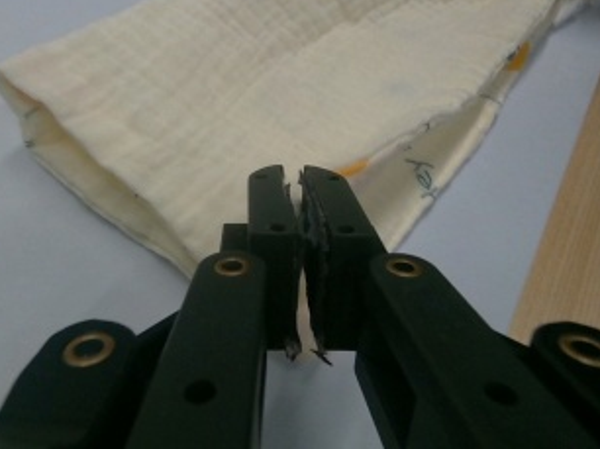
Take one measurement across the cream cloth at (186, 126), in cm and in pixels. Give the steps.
Physical size ~ 19.2 cm
Opposite edges: (22, 126), (489, 126)
Size in pixels = 489 - 22 = 467 px
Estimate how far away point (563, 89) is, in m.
0.227
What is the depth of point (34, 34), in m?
0.195
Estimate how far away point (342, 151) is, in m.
0.163
